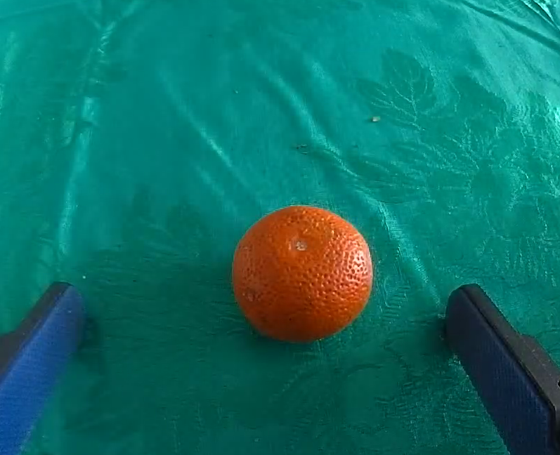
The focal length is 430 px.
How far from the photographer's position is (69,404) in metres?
0.100

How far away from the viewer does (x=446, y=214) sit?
0.433 ft

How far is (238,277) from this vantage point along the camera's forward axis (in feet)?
0.331

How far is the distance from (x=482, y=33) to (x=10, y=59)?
229 mm

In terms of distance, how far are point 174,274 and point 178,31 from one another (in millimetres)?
112

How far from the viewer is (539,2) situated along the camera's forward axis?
20.2 cm

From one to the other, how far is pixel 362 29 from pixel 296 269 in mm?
130

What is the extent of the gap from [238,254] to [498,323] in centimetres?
6.4

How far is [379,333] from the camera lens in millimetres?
114

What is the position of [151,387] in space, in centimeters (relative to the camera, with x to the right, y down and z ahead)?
(-3.3, 4.3, 10.5)

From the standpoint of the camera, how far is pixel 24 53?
0.165m

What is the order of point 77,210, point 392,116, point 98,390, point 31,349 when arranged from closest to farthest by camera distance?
point 31,349
point 98,390
point 77,210
point 392,116

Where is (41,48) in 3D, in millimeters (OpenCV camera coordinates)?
(-111, -80, 166)

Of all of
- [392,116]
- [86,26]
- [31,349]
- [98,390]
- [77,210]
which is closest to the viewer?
[31,349]

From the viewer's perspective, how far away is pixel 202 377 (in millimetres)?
107

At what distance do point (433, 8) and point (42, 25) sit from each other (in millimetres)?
199

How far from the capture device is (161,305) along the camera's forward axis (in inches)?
4.55

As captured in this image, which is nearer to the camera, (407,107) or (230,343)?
(230,343)

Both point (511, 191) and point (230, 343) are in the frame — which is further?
point (511, 191)

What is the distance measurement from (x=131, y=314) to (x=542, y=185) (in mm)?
144

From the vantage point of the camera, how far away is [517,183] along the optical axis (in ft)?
0.455

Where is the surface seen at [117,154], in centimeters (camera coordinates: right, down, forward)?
(-5.5, -2.4, 13.9)

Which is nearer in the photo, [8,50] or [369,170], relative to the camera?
[369,170]
